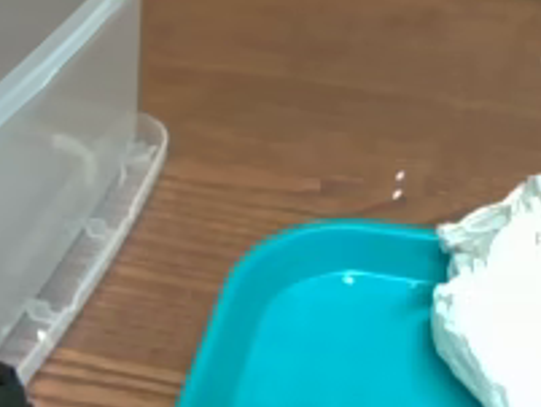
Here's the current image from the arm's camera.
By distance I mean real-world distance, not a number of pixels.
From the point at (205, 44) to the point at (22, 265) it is 0.223 m.
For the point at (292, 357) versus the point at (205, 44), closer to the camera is the point at (292, 357).
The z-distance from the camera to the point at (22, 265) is 0.330 m.
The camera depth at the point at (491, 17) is 0.558 m.
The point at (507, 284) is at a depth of 0.296 m.
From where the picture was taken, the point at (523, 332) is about 0.287 m away.
